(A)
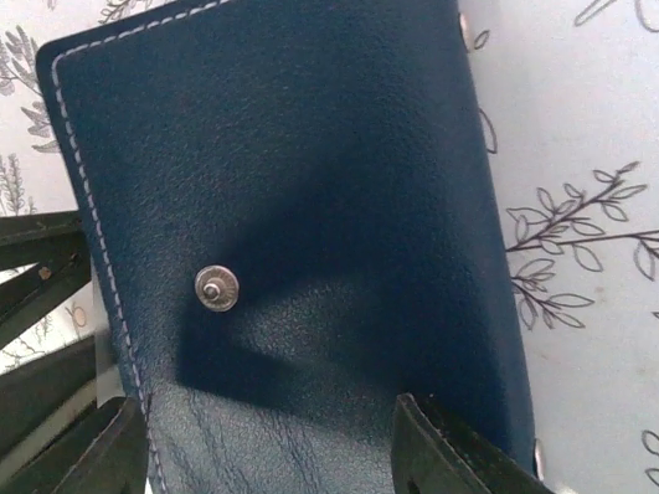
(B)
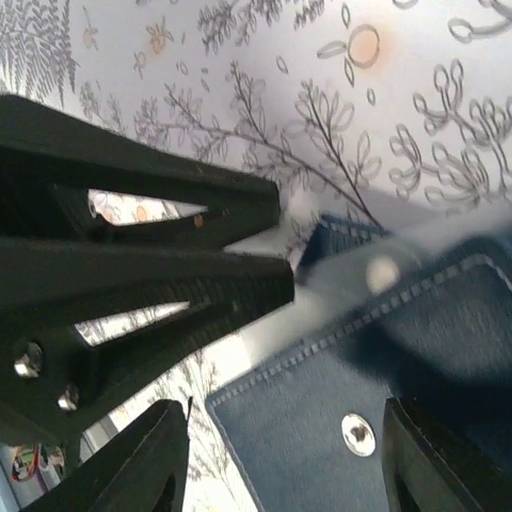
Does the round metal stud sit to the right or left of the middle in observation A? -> Left
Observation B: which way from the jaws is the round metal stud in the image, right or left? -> Right
